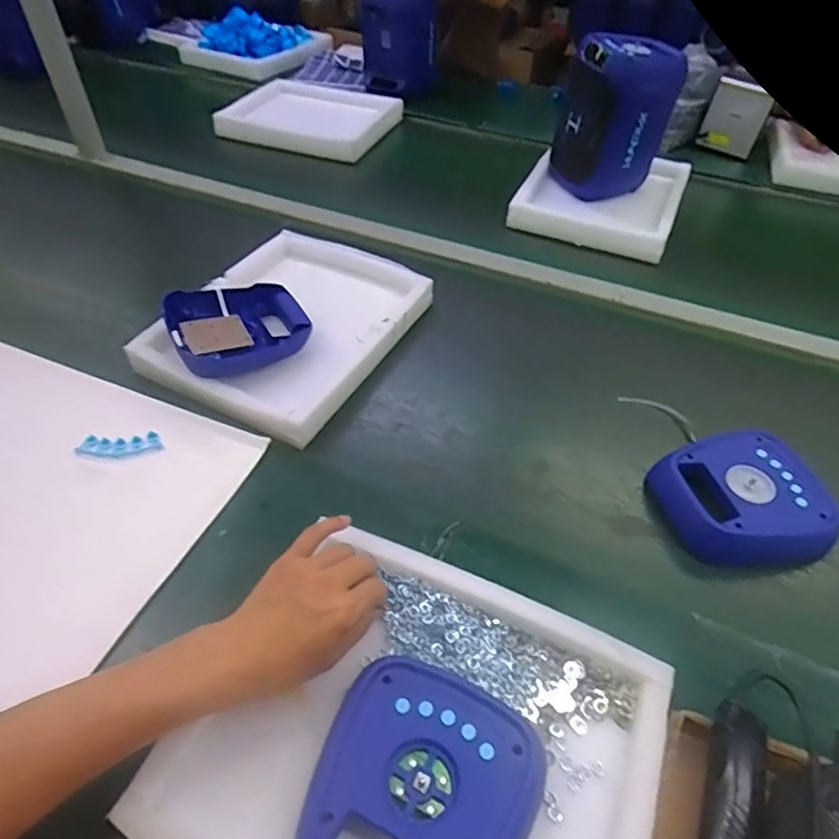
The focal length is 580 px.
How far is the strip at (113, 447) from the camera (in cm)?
69.0
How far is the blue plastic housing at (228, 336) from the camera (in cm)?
79.5
